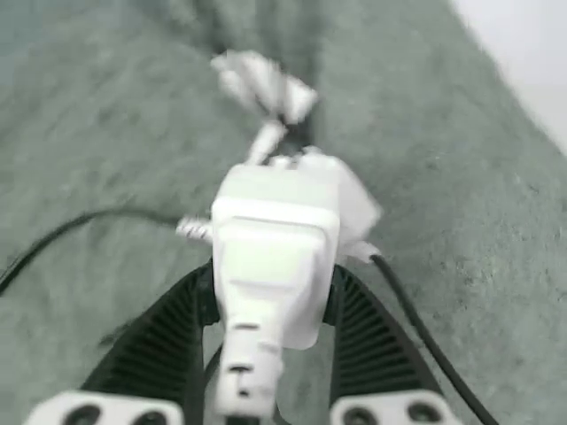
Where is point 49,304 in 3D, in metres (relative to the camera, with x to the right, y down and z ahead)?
(-0.128, 0.054, 0.224)

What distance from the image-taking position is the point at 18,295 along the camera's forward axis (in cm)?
22.0

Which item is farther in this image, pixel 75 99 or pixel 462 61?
pixel 462 61

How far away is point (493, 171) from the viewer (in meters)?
0.310

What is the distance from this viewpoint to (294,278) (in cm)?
10.7

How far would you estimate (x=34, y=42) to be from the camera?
0.224m

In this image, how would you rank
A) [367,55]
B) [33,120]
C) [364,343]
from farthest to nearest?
[367,55]
[33,120]
[364,343]

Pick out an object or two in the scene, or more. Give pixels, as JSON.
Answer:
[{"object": "white two-prong plug", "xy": [276, 226]}]

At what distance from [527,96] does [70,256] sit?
1.107ft

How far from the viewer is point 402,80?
0.951 ft

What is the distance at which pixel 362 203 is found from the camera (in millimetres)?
220

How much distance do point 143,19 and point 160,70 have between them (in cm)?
3.1

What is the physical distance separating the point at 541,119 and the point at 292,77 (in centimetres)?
20.1

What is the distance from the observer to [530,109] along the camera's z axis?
31.4 centimetres

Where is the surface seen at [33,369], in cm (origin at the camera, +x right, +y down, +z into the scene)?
(-13.5, 8.9, 22.0)

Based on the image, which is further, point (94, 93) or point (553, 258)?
point (553, 258)

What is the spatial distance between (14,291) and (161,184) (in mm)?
97

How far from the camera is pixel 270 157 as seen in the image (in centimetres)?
25.8
